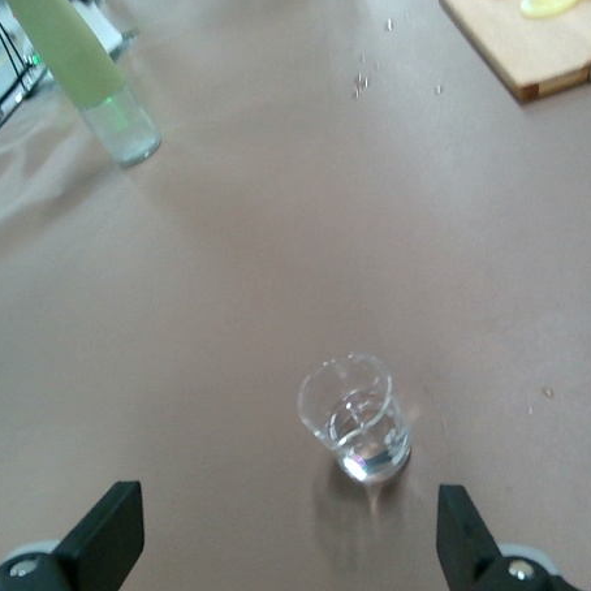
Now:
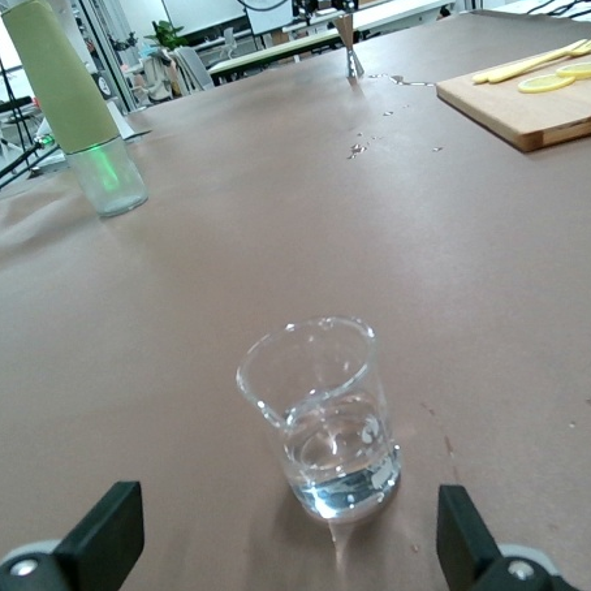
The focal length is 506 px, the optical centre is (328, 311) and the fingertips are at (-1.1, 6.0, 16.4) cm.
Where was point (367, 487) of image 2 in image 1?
[389, 464]
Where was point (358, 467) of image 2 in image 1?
[382, 451]
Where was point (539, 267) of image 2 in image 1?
[522, 253]
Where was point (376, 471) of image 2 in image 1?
[395, 455]
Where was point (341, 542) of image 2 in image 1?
[373, 497]
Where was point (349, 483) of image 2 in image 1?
[376, 461]
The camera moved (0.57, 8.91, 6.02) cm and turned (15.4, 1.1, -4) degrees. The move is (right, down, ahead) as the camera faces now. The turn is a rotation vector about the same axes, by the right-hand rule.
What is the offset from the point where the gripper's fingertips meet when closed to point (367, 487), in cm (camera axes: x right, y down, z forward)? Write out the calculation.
Same point in image 1: (389, 464)
Lens distortion: small
Without the rotation = (389, 464) rotated by (-15.4, -1.1, 4) degrees = (369, 634)
Disparity in y = 634 − 487 = 147 px
Pixels from centre = 634 − 311 = 323 px
Depth = (focal length × move down − pixels from centre × move ahead) ÷ disparity = (506 × 8.91 − 323 × 6.02) ÷ 147 = (4508.46 − 1944.46) ÷ 147 = 2564 ÷ 147 = 17.4 cm
Right of the camera = (x − centre x) × depth ÷ focal length = (367 − 328) × 17.4 ÷ 506 = 1.3 cm
Down from the camera = (y − centre y) × depth ÷ focal length = (487 − 311) × 17.4 ÷ 506 = 6.1 cm
Offset = (right, down, depth) − fingertips = (1.3, 6.1, 17.4) − (-1.1, 6.0, 16.4) = (2.4, 0.1, 1.0) cm
Between the fingers? maybe
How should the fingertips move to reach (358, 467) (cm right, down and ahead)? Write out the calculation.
Same point in image 1: (382, 451)
Lens distortion: small
Without the rotation = (382, 451) rotated by (-15.4, -1.1, 4) degrees = (362, 617)
Disparity in y = 617 − 467 = 150 px
Pixels from centre = 617 − 311 = 306 px
Depth = (focal length × move down − pixels from centre × move ahead) ÷ disparity = (506 × 8.91 − 306 × 6.02) ÷ 150 = (4508.46 − 1842.12) ÷ 150 = 2666.34 ÷ 150 = 17.8 cm
Right of the camera = (x − centre x) × depth ÷ focal length = (358 − 328) × 17.8 ÷ 506 = 1.1 cm
Down from the camera = (y − centre y) × depth ÷ focal length = (467 − 311) × 17.8 ÷ 506 = 5.5 cm
Offset = (right, down, depth) − fingertips = (1.1, 5.5, 17.8) − (-1.1, 6.0, 16.4) = (2.2, -0.5, 1.4) cm
Between the fingers? maybe
